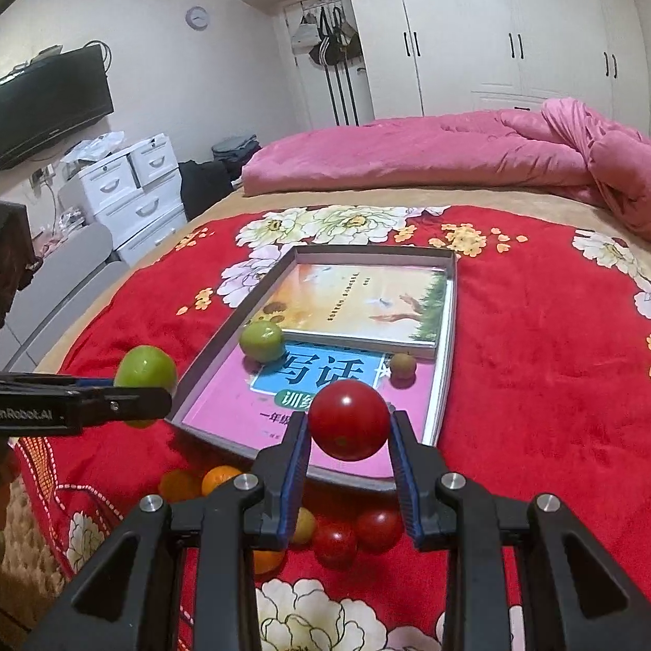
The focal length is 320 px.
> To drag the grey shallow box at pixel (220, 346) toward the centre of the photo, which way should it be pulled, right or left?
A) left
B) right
B
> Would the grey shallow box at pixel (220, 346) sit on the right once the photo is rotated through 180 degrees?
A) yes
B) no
A
